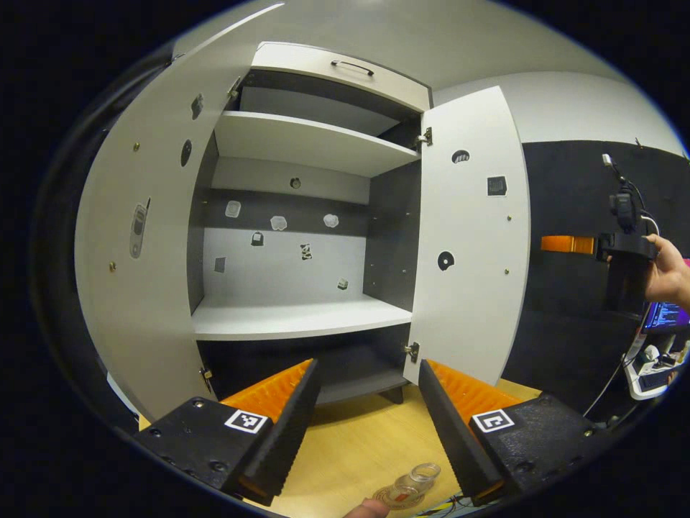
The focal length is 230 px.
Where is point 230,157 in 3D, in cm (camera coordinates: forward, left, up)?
(52.2, 32.4, 31.3)

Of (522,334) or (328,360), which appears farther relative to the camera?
(522,334)

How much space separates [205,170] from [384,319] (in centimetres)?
53.1

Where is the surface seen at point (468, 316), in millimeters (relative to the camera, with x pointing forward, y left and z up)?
(346, -214, -115)

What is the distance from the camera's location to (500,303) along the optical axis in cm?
29.4

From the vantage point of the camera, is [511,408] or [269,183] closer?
[511,408]

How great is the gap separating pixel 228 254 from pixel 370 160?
1.516ft

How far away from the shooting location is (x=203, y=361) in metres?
0.315

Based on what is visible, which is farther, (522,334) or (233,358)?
(522,334)

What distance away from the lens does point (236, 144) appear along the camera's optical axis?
1.472 feet

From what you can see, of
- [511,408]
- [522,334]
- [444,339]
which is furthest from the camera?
[522,334]

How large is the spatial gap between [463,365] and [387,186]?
0.543 meters

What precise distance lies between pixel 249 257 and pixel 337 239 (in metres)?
0.259

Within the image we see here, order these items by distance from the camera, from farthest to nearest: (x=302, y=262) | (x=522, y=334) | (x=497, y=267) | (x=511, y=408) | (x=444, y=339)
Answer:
(x=522, y=334) → (x=302, y=262) → (x=444, y=339) → (x=497, y=267) → (x=511, y=408)

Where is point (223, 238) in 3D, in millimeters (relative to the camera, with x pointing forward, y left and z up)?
(533, 316, 60)

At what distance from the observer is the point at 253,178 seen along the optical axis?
0.556 metres

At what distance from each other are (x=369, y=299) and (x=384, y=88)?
2.135 feet

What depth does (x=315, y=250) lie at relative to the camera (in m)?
0.644

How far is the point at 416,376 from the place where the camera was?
0.441 meters

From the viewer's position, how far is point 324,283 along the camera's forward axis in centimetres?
66.2

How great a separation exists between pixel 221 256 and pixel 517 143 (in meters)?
0.698

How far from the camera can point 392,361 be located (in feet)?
1.792

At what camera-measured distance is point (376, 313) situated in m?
0.506
